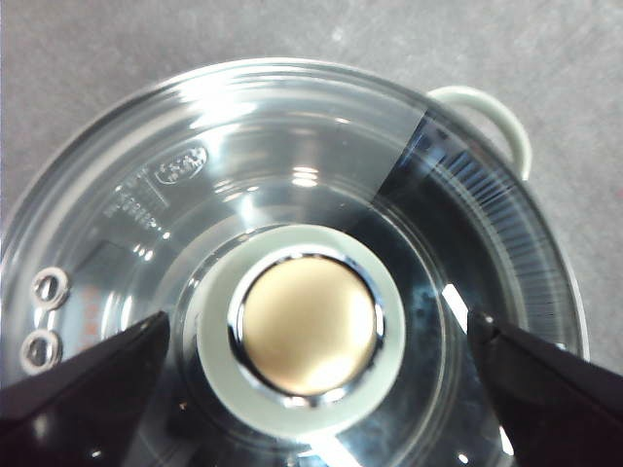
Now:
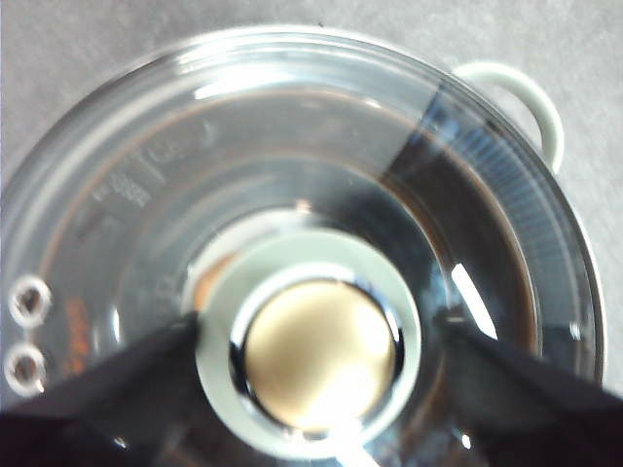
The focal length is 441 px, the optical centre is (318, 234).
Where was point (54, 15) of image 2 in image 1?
[67, 67]
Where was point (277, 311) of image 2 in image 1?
[273, 285]
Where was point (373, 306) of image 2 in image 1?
[359, 282]
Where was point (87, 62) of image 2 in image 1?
[97, 108]
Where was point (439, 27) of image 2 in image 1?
[417, 67]
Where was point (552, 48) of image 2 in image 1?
[522, 81]
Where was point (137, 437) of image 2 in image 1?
on the gripper
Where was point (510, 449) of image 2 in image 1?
on the gripper
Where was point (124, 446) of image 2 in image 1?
on the gripper
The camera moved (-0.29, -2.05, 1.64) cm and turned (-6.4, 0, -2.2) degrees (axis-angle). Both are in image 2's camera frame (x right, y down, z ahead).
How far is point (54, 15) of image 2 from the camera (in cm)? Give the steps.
Match in image 1: (67, 67)
Lens distortion: small
With the camera's turn undone = (67, 67) rotated by (6.4, 0, 2.2) degrees = (62, -2)
Disparity in y = -2 - 15 = -17 px
Pixels from centre = -2 - 234 = -236 px
Depth = (focal length * move down - pixels from centre * move ahead) / disparity = (441 * (-2.05) - (-236) * 1.64) / (-17) = (-904.05 - (-387.04)) / (-17) = -517.01 / (-17) = 30.4 cm
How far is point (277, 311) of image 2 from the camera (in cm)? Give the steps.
Match in image 1: (273, 285)
Lens distortion: small
With the camera's turn undone = (273, 285) rotated by (6.4, 0, 2.2) degrees = (272, 234)
Disparity in y = 234 - 311 = -77 px
Pixels from centre = 234 - 234 = 0 px
Depth = (focal length * move down - pixels from centre * move ahead) / disparity = (441 * (-2.05) - 0 * 1.64) / (-77) = (-904.05 - 0) / (-77) = -904.05 / (-77) = 11.7 cm
